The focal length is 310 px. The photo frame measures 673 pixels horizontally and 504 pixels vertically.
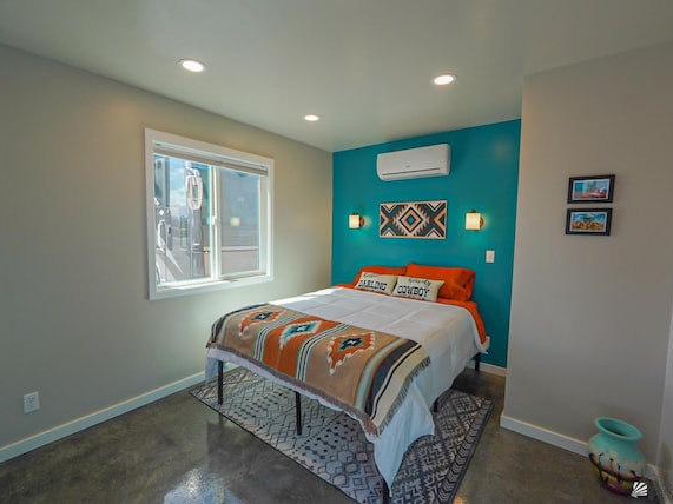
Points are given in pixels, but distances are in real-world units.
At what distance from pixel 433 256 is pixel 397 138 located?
4.72ft

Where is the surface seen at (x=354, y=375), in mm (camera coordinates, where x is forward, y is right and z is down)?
(1739, 94, 682)

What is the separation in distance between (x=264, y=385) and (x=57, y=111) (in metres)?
2.61

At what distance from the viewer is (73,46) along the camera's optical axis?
1.82 m

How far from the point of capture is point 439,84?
233cm

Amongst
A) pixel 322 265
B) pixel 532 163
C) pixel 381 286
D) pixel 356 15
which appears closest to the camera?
pixel 356 15

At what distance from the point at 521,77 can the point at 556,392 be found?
217cm

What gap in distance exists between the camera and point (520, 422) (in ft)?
7.55

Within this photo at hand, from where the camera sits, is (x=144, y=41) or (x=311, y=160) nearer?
(x=144, y=41)

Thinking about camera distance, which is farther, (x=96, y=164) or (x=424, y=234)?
(x=424, y=234)

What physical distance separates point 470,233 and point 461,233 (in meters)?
0.10

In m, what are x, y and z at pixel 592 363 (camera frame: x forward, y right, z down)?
(2.06, 1.63, 0.71)

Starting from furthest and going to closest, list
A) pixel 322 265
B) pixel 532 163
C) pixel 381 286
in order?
pixel 322 265 → pixel 381 286 → pixel 532 163

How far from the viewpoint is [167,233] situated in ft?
9.11

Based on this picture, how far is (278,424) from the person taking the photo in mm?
2298

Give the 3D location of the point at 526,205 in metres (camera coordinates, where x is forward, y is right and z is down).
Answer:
(2.22, 1.31, -0.32)

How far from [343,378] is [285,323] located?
28.4 inches

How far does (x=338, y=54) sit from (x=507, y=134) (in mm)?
2050

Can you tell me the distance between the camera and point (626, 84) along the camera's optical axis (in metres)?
1.90

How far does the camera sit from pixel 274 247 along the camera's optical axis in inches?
142

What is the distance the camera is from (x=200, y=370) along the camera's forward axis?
2.94 metres

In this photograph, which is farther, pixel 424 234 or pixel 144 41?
pixel 424 234

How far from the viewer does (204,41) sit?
1775 millimetres
